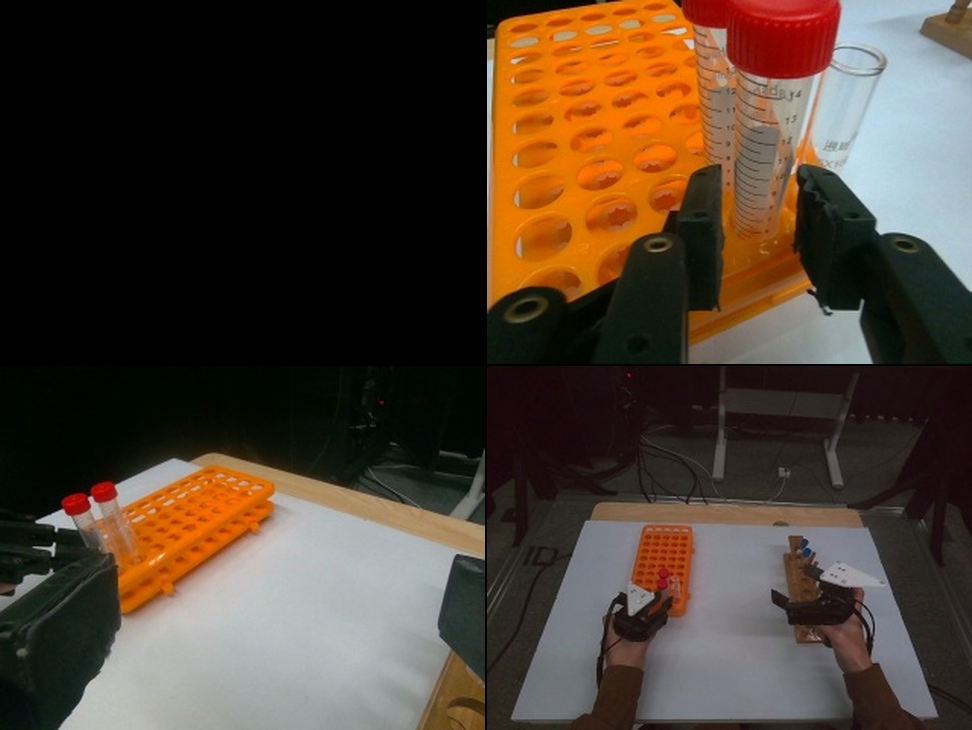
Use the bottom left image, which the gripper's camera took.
What's the distance from my viewpoint to the wooden rack at (470, 700)? Tell me briefly. -> Maybe 14.9 cm.
what is distance of pixel (159, 550) to the camera
Tell me briefly. -> Estimated at 33.8 cm.
Tell me the distance from the camera to pixel (270, 450). Tell me briefly. -> Depth: 165.1 cm.
What distance separates the orange tube rack at (205, 518) from the camera? Tell me briefly. -> Roughly 37.6 cm from the viewpoint.
Pixel (70, 656) closer than pixel (405, 547)? Yes or no? -> Yes
